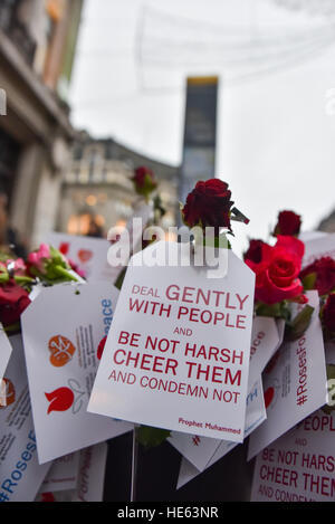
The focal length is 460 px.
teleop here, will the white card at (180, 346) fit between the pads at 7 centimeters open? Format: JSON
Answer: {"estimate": false}
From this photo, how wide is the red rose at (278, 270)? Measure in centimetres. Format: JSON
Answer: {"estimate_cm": 5.6}
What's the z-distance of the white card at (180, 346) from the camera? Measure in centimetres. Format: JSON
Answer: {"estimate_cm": 32.5}
